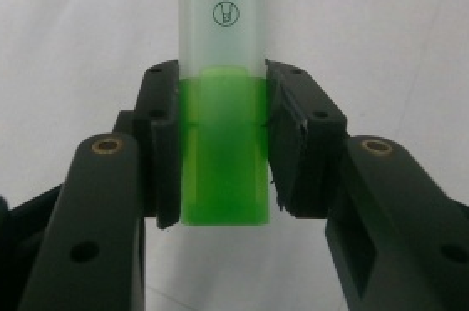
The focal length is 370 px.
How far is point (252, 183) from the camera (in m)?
0.092
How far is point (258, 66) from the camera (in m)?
0.095
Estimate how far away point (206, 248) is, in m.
0.140
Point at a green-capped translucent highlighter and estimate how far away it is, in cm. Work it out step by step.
Location: (223, 84)
Edges: (181, 76), (263, 75)
Span in pixels = sqrt((263 - 181)^2 + (76 - 75)^2) = 82 px
Physical span: about 2.1 cm
Depth = focal length * physical span / span in pixels = 370 * 2.1 / 82 = 9.5 cm
